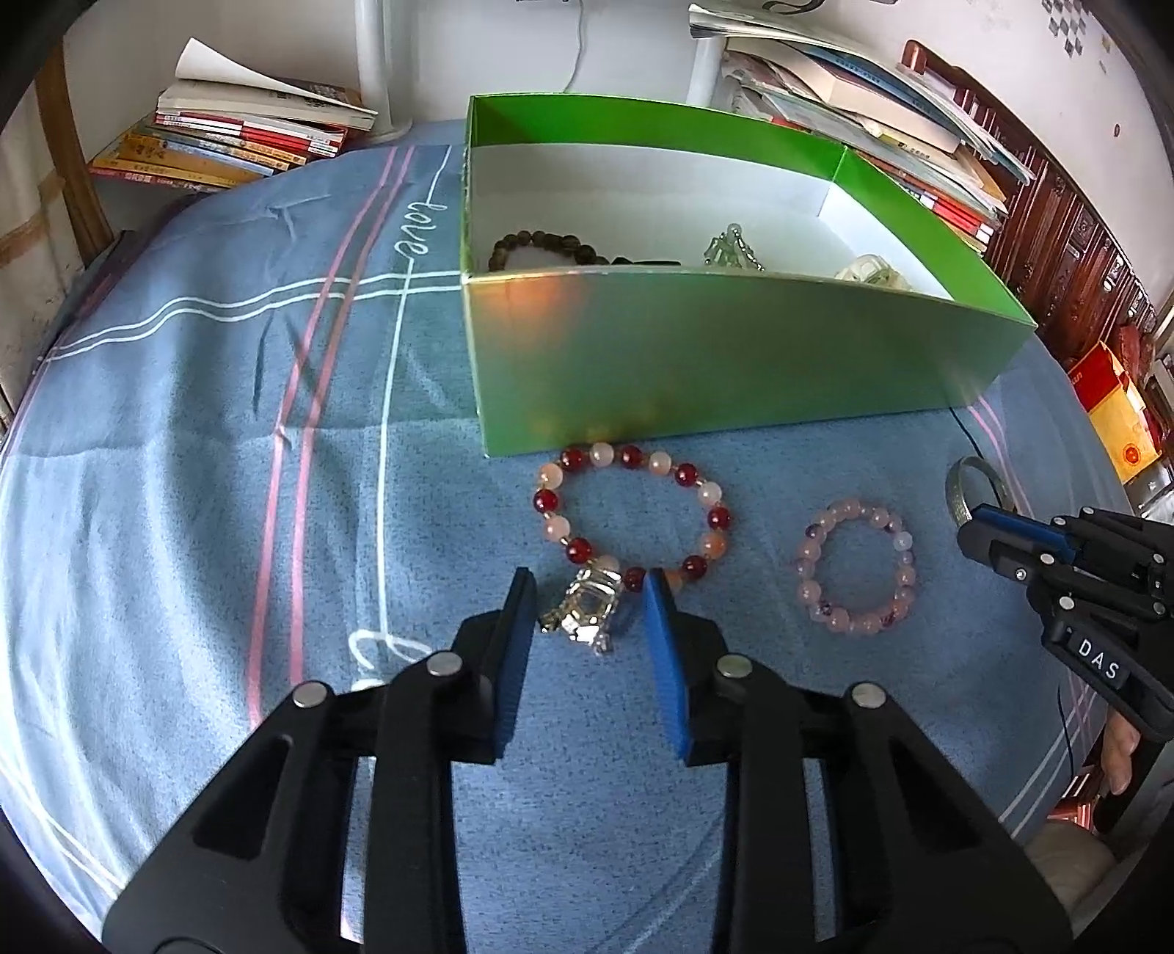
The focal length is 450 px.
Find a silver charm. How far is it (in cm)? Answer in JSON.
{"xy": [588, 604], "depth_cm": 12.1}
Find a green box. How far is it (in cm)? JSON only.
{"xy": [585, 352], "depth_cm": 11.4}
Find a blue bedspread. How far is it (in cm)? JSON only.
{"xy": [250, 492], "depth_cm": 13.4}
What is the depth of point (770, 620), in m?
0.130
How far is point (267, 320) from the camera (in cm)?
18.0
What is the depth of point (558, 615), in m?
0.122
